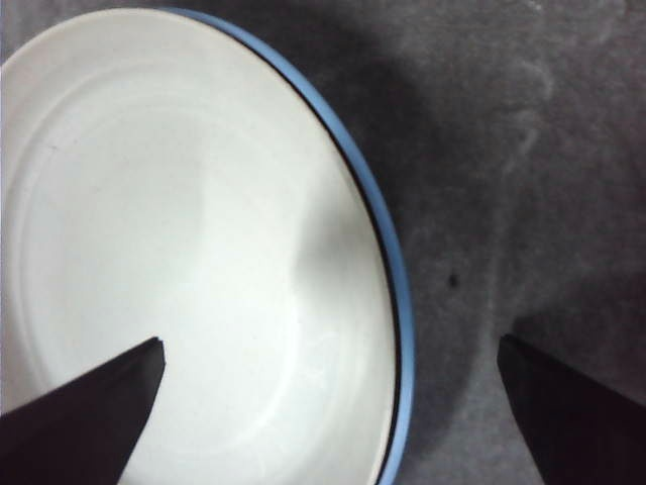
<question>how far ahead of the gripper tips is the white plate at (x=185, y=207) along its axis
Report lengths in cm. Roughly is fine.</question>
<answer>6 centimeters</answer>
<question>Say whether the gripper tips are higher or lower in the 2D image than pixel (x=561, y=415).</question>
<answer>higher</answer>
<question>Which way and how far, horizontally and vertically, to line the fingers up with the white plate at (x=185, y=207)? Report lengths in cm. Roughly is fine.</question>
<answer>left by 6 centimeters, then up by 2 centimeters</answer>
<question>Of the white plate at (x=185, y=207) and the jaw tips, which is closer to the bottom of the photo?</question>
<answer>the jaw tips</answer>
